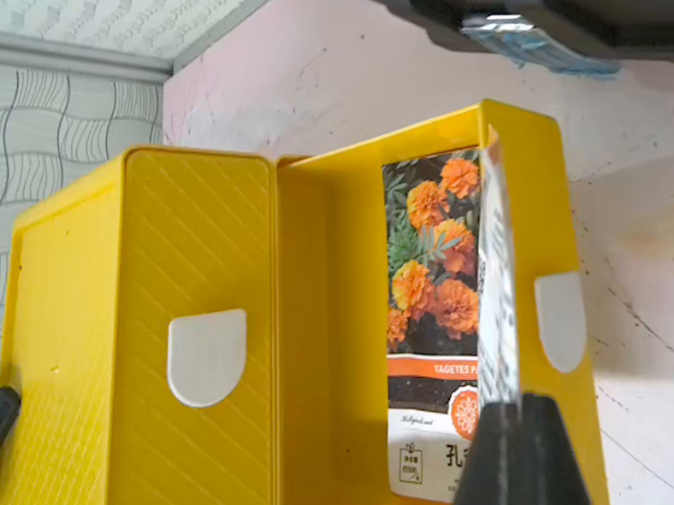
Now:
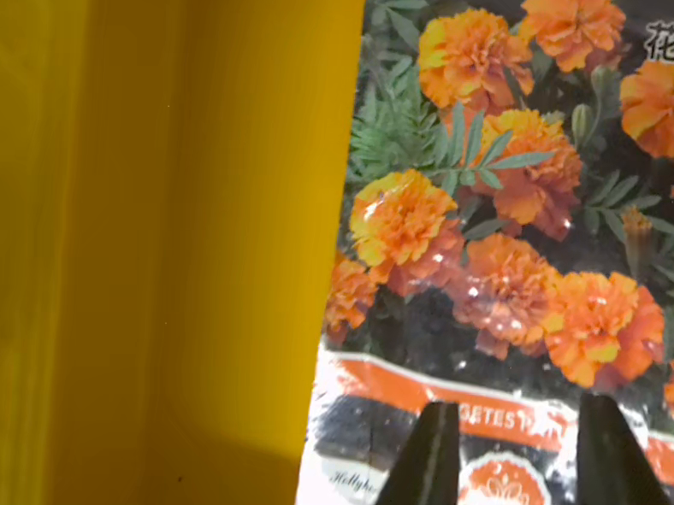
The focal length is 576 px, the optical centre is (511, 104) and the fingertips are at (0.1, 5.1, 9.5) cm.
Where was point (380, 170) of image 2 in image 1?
[400, 263]
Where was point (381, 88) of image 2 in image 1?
[395, 226]
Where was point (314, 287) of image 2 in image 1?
[382, 328]
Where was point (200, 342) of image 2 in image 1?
[342, 370]
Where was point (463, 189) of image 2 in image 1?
[430, 262]
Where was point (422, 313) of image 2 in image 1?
[424, 326]
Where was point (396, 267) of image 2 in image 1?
[412, 307]
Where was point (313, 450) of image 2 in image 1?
[391, 408]
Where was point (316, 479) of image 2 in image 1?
[395, 422]
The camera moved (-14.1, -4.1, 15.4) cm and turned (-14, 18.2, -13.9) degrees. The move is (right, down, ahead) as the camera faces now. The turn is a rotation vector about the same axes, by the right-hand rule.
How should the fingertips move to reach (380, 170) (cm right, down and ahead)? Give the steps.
In image 1: (400, 263)
Lens distortion: small
Without the rotation = (400, 263) rotated by (14, -18.2, 13.9) degrees = (176, 72)
Shift in x = 176 - 380 = -204 px
Pixels from centre = 176 - 511 = -335 px
Depth = (focal length * move right - pixels from centre * move ahead) / shift = (576 * (-14.1) - (-335) * 15.4) / (-204) = (-8121.6 - (-5159)) / (-204) = -2962.6 / (-204) = 14.5 cm
Right of the camera = (x - centre x) * depth / focal length = (380 - 511) * 14.5 / 576 = -3.3 cm
Down from the camera = (y - centre y) * depth / focal length = (170 - 104) * 14.5 / 576 = 1.7 cm
From the fingertips = (right, down, depth) - fingertips = (-3.3, 1.7, 14.5) - (0.1, 5.1, 9.5) = (-3.4, -3.4, 5.0) cm
Would the fingertips close on that exact spot? no
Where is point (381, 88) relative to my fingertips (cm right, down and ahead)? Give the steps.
In image 1: (395, 226)
Lens distortion: small
Without the rotation = (395, 226) rotated by (14, -18.2, 13.9) degrees = (176, 31)
Shift in x = 176 - 381 = -205 px
Pixels from centre = 176 - 511 = -335 px
Depth = (focal length * move right - pixels from centre * move ahead) / shift = (576 * (-14.1) - (-335) * 15.4) / (-205) = (-8121.6 - (-5159)) / (-205) = -2962.6 / (-205) = 14.5 cm
Right of the camera = (x - centre x) * depth / focal length = (381 - 511) * 14.5 / 576 = -3.3 cm
Down from the camera = (y - centre y) * depth / focal length = (88 - 104) * 14.5 / 576 = -0.4 cm
From the fingertips = (right, down, depth) - fingertips = (-3.3, -0.4, 14.5) - (0.1, 5.1, 9.5) = (-3.4, -5.5, 5.0) cm
Would the fingertips close on that exact spot? no
